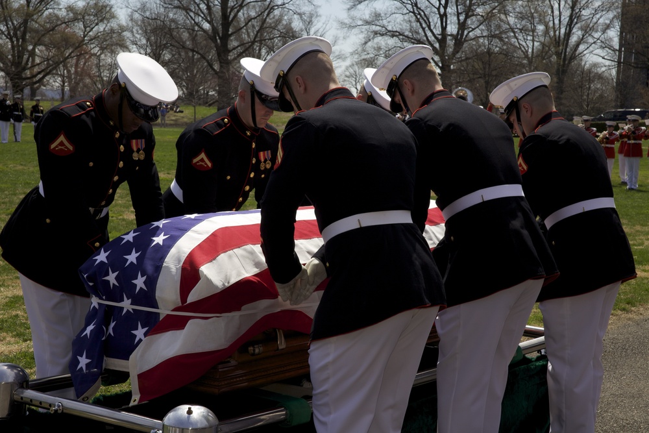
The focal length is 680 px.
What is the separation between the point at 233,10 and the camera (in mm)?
38438

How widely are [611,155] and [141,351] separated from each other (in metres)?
19.3

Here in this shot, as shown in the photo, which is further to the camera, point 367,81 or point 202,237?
point 367,81

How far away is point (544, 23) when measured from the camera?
45031mm

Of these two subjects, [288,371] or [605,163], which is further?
[605,163]

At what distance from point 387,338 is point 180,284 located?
2.61 feet

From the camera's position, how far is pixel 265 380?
2730 millimetres

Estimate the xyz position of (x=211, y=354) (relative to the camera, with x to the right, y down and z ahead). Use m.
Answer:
(-0.41, 0.50, 2.50)

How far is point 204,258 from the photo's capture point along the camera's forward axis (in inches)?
103

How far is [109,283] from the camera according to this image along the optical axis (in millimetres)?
2734

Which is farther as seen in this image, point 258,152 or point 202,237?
point 258,152

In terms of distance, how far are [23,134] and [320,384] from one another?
2930 centimetres

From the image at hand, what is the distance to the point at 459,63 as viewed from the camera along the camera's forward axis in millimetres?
38594

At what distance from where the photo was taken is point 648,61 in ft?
164

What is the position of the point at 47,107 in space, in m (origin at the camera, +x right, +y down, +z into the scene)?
(-17.09, -6.72, 42.16)

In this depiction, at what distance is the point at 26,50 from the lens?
40.4 meters

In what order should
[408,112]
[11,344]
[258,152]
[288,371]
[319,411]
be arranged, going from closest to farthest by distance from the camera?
[319,411]
[288,371]
[408,112]
[258,152]
[11,344]

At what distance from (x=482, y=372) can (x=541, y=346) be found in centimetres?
107

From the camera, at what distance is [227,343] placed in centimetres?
254

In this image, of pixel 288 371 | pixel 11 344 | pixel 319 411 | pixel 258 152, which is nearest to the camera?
pixel 319 411

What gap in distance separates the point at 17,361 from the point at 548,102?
12.8 feet

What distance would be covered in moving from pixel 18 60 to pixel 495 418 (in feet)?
139

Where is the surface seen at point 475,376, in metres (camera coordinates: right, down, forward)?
(0.65, 0.69, 2.95)
